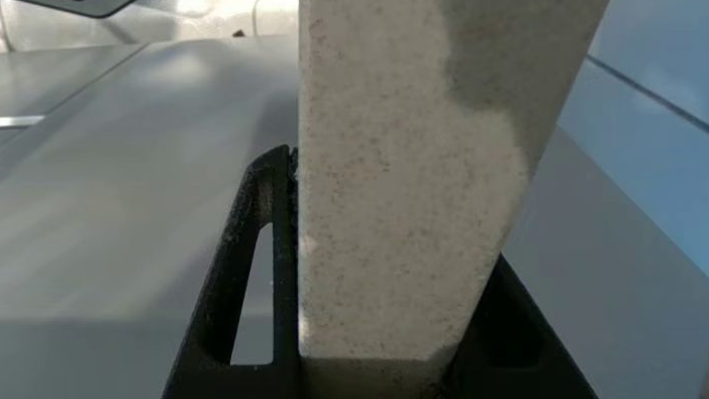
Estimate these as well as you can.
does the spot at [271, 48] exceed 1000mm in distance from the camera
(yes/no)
no
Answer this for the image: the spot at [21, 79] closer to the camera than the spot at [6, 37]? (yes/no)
yes
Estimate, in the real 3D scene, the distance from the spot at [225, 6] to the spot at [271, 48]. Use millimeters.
approx. 130mm
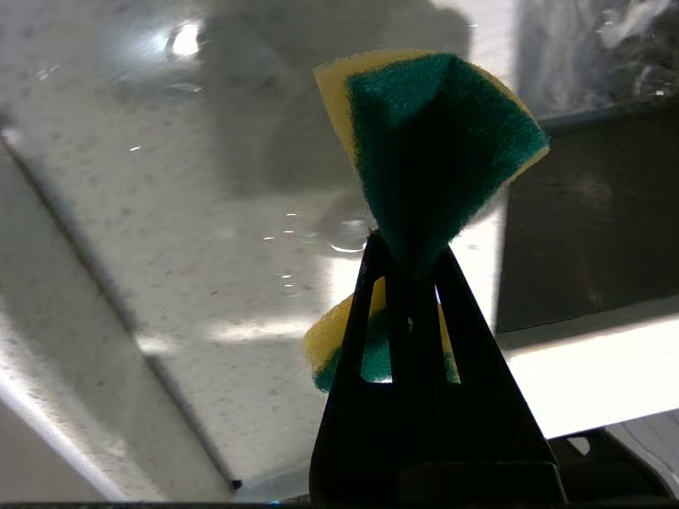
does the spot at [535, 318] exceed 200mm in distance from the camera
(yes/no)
yes
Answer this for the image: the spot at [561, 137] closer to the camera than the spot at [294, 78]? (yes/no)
no
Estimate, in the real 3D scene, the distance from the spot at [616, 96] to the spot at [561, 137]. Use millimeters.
approx. 57mm
